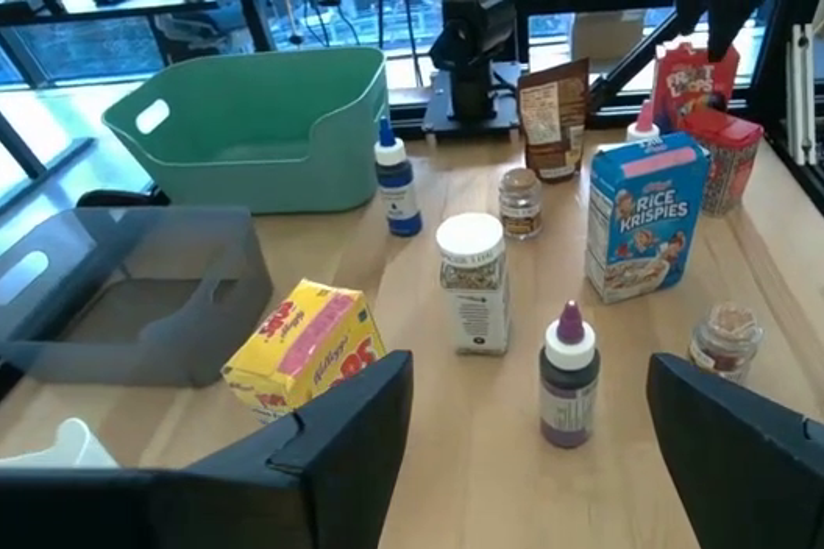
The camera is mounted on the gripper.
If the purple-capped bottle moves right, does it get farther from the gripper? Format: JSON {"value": true}
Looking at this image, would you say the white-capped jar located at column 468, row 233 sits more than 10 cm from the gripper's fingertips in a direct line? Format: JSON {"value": true}
